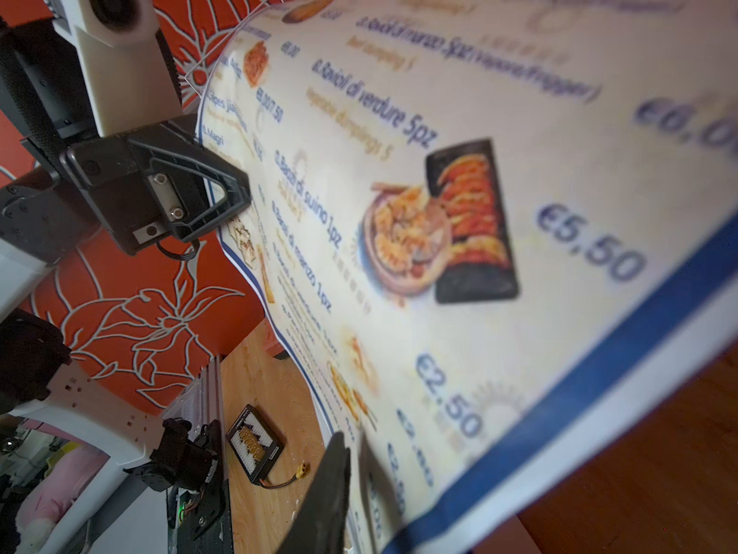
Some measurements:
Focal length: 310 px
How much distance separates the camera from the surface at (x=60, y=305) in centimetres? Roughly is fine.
68

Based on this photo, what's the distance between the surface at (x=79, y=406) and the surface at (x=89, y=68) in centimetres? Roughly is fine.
44

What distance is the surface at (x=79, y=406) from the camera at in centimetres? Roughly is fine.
42

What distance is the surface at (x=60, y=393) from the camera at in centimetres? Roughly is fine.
40

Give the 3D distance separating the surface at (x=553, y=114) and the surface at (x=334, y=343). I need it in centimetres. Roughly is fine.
7

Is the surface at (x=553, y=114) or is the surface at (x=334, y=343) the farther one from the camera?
surface at (x=334, y=343)

